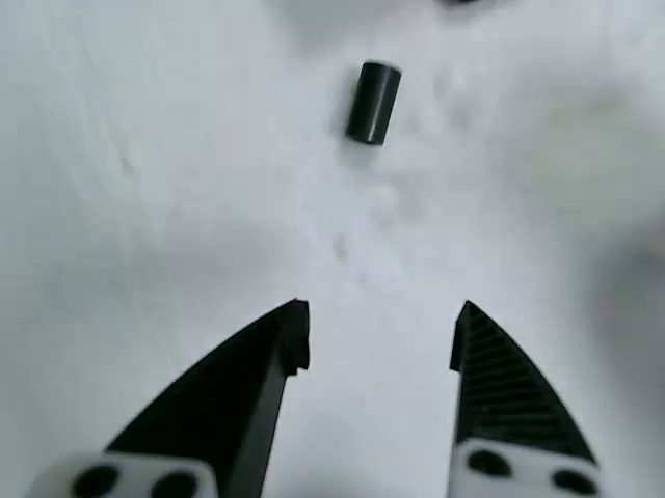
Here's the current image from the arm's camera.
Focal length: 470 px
the sleeve at 371,103 grasp width: 1.8 centimetres
the sleeve at 371,103 long side: 3.7 centimetres
the sleeve at 371,103 depth: 21.3 centimetres
